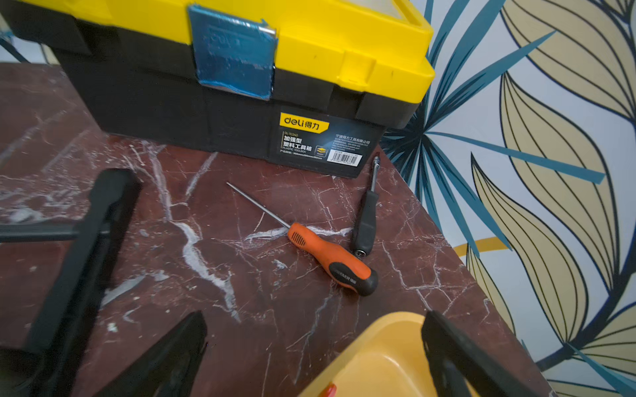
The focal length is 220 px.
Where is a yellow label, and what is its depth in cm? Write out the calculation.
Location: (294, 121)
Endpoints: (280, 118), (327, 128)
Apparent size = √((327 − 280)² + (128 − 118)²) = 48 px
Real size ≈ 5.3 cm
Distance from the camera = focal length × real size / apparent size = 220 × 5.3 / 48 = 24.3 cm
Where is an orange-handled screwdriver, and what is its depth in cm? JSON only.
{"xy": [343, 266], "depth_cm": 21.5}
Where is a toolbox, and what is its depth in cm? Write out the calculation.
Location: (283, 81)
Endpoints: (76, 88), (427, 88)
Apparent size = 427 − 76 = 351 px
Real size ≈ 34.4 cm
Distance from the camera = focal length × real size / apparent size = 220 × 34.4 / 351 = 21.6 cm
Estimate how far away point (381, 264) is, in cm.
25.8
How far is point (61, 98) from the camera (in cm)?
28.8
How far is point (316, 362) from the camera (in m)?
0.189
